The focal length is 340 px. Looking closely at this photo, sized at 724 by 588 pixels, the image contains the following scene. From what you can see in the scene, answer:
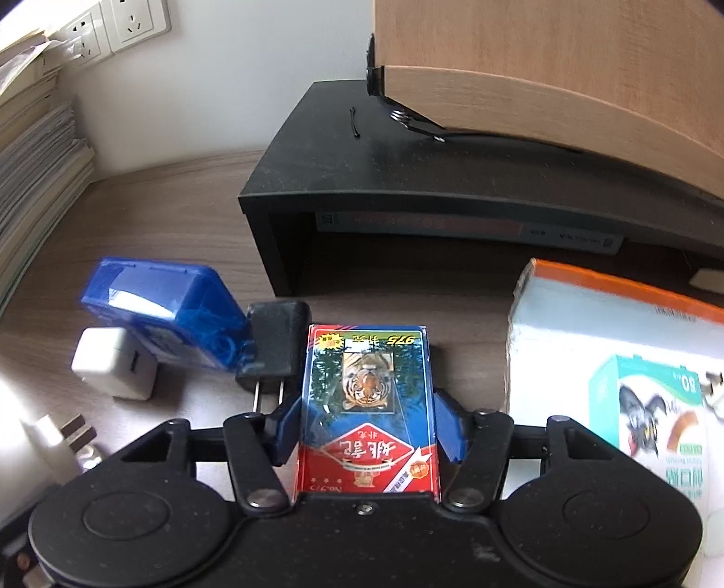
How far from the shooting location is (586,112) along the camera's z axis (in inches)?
5.85

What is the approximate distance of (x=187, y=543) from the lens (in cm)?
3.8

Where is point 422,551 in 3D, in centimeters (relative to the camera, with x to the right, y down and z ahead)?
(0.9, 4.0, 4.2)

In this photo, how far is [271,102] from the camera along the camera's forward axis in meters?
0.31

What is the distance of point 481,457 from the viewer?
68mm

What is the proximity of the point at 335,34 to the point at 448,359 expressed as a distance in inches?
11.67

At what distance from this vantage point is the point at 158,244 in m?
0.25

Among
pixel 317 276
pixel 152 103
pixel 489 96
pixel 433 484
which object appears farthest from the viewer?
pixel 152 103

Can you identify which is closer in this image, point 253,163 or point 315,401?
point 315,401

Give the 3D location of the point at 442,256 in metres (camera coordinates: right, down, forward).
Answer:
(0.053, -0.025, 0.225)

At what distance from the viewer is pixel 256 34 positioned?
0.25 metres

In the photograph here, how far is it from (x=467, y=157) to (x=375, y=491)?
0.16 meters

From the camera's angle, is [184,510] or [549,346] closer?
[184,510]

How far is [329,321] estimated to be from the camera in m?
0.20

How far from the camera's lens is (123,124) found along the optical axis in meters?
0.32

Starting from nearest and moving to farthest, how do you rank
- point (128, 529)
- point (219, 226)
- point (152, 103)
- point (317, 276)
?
point (128, 529)
point (317, 276)
point (219, 226)
point (152, 103)

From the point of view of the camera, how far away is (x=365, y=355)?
0.15 m

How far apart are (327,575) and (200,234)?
0.27 m

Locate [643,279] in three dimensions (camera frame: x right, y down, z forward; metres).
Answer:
(0.221, -0.016, 0.203)

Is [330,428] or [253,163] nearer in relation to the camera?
[330,428]

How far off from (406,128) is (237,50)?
222mm

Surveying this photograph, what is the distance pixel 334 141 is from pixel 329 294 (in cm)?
9.1

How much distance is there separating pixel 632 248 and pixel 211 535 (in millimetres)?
321
